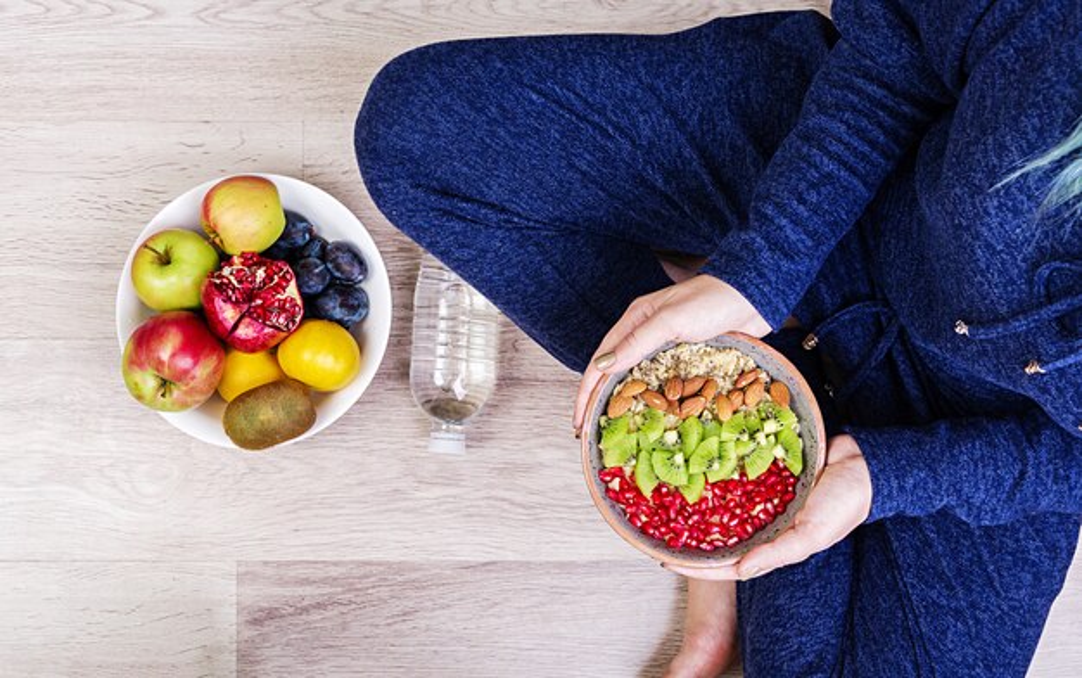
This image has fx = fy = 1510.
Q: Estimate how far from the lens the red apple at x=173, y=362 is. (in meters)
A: 1.123
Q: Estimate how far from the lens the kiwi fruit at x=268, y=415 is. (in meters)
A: 1.145
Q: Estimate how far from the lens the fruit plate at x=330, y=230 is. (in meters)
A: 1.208
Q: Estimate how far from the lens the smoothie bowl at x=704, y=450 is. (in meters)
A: 1.021
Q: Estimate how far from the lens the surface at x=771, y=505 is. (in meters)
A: 1.036
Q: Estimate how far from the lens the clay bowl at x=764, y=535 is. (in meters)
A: 1.032
